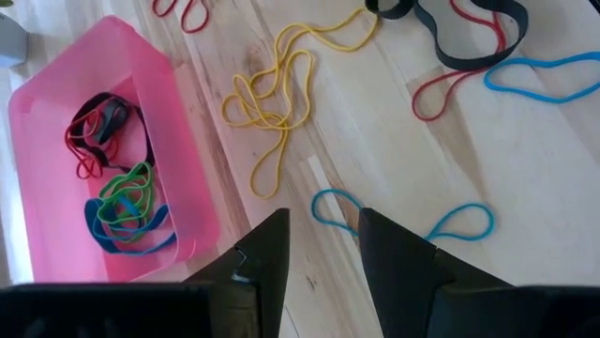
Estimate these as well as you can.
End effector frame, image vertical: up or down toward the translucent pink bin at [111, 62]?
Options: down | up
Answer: up
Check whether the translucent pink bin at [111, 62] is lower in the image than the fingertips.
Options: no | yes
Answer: no
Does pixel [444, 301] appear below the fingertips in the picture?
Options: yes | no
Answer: yes
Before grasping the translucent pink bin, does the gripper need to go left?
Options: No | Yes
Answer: Yes
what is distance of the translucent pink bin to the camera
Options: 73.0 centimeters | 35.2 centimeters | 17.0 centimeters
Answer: 35.2 centimeters
